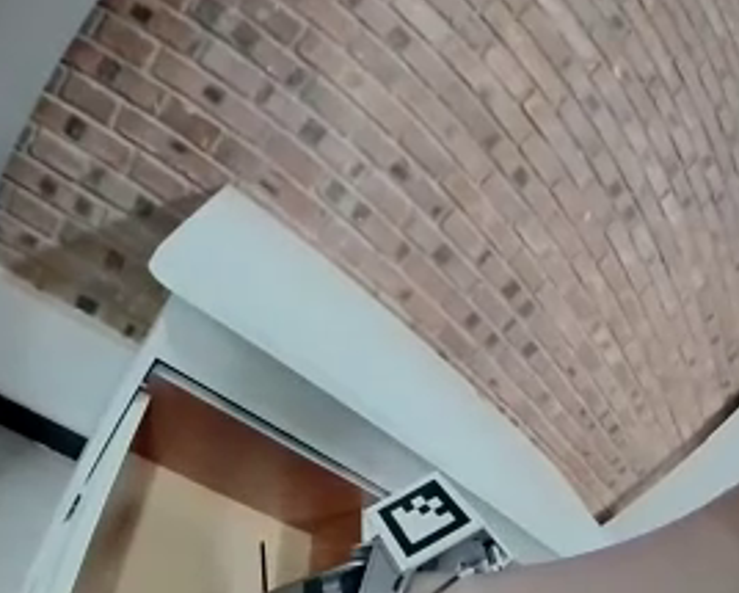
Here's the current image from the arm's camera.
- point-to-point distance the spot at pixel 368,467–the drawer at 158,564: 231 mm
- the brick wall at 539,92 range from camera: 867 mm
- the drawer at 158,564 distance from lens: 302 mm
